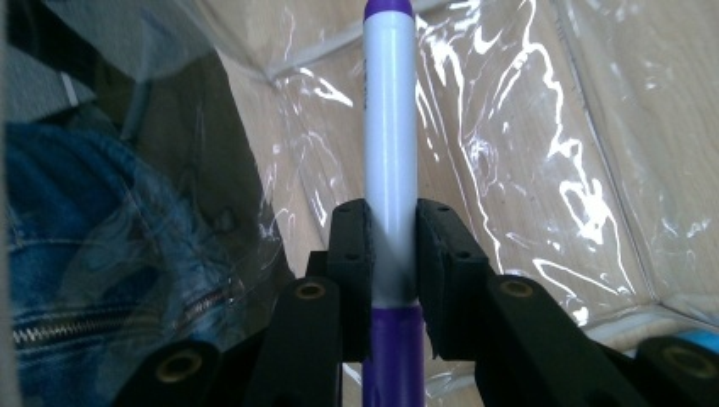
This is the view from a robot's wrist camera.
Query: Quick check: how far is the white marker at 390,144 from the surface at 596,187?
Result: 192 millimeters
Query: How far away from the viewer does the surface at 492,294 sit?
Result: 72 millimeters
